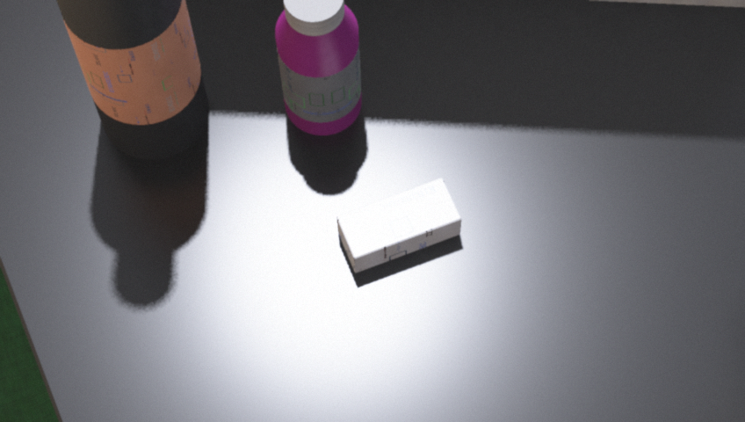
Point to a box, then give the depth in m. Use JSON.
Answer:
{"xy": [399, 225], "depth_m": 0.794}

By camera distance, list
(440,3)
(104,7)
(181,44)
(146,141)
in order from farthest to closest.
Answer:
(440,3)
(146,141)
(181,44)
(104,7)

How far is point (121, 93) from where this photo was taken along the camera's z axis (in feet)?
2.529

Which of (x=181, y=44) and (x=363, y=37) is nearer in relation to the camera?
(x=181, y=44)

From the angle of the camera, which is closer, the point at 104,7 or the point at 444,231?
the point at 104,7

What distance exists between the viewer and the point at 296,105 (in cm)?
81.9

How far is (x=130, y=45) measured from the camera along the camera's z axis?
0.730m

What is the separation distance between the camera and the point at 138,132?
0.808 meters

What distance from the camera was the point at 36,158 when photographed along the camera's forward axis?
32.97 inches

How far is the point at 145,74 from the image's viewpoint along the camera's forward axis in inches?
29.77

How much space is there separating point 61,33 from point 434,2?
0.215 meters

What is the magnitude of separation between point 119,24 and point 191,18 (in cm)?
16.5

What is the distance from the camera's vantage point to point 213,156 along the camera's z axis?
2.743 feet

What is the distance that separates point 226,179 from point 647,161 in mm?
230

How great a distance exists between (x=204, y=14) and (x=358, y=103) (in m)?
0.111

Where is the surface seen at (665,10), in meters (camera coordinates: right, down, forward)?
(0.168, -0.114, 0.872)

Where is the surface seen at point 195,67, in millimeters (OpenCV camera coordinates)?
(-92, -75, 795)

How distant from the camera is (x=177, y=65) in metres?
0.769
